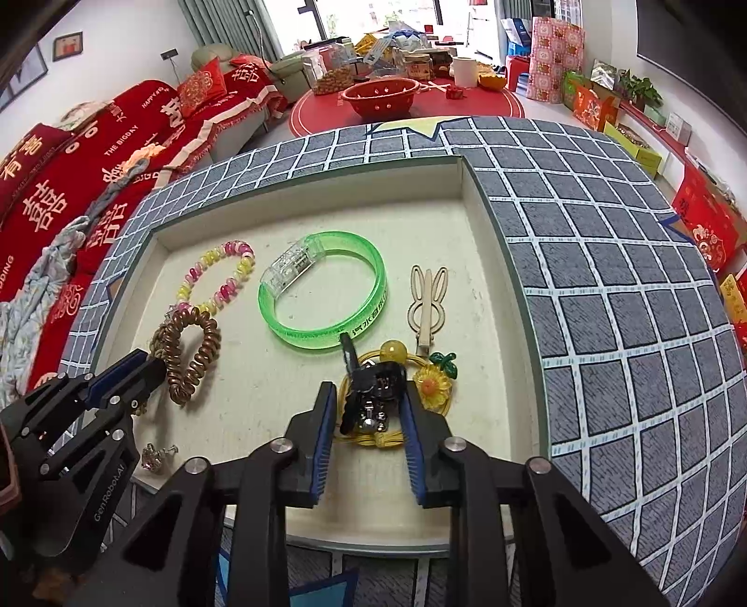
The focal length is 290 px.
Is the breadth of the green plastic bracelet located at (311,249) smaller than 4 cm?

No

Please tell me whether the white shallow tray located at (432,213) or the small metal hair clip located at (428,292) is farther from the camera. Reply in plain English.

The white shallow tray, by depth.

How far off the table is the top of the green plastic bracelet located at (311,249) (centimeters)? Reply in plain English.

It reaches 1.9 cm.

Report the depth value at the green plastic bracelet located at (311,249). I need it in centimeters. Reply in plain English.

17.2 cm, roughly.

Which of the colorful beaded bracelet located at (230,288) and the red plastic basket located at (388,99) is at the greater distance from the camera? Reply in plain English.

The red plastic basket, it's more distant.

